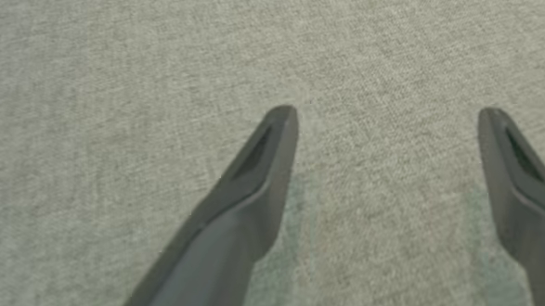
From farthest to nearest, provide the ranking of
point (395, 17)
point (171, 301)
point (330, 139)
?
point (395, 17) > point (330, 139) > point (171, 301)

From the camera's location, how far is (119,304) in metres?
0.110

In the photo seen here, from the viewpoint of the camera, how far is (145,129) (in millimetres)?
139

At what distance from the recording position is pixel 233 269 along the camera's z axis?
0.253 feet

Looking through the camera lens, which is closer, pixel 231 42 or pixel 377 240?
pixel 377 240

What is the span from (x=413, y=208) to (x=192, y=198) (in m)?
0.056

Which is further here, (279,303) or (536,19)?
(536,19)

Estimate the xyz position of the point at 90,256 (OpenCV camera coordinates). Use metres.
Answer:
(-0.041, 0.023, 0.118)

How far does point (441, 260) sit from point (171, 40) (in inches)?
4.47

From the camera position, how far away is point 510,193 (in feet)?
0.249

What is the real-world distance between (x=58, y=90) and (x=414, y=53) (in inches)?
4.45

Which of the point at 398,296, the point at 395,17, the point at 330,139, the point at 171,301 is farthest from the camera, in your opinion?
the point at 395,17

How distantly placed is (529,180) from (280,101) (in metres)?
0.080

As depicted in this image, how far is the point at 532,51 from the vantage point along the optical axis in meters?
0.137

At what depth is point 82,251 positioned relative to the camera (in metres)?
0.119

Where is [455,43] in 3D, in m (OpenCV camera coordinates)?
(0.062, -0.038, 0.144)

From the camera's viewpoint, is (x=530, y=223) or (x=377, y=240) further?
(x=377, y=240)

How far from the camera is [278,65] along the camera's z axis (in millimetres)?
148

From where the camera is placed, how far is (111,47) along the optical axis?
164 mm

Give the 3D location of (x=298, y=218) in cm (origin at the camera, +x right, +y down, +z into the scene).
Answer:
(0.7, 1.6, 11.5)

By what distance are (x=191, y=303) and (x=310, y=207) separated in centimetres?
5.1

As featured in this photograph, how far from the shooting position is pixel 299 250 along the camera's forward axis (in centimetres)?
11.0

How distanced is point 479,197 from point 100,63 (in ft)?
0.411
